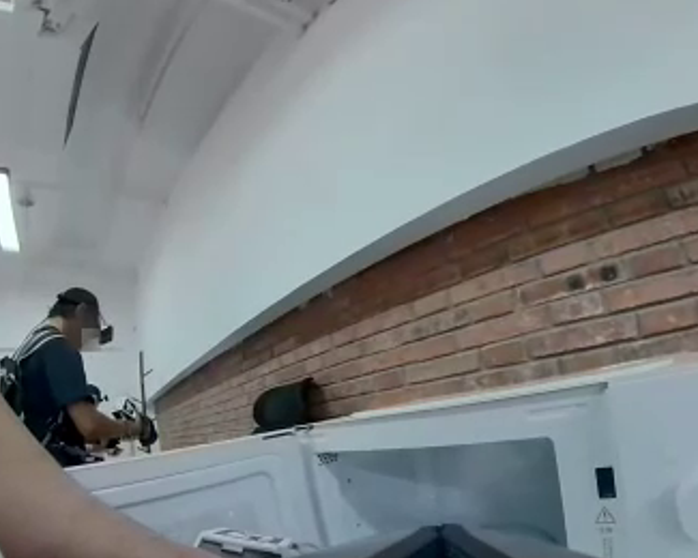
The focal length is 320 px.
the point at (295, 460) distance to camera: 13.5 inches
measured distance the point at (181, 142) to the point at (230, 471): 115.4 inches
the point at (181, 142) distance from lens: 103.8 inches
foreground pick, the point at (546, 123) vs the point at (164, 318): The point at (546, 123)
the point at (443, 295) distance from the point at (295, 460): 23.9 inches
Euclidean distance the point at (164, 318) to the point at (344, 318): 84.6 inches
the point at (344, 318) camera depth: 44.1 inches
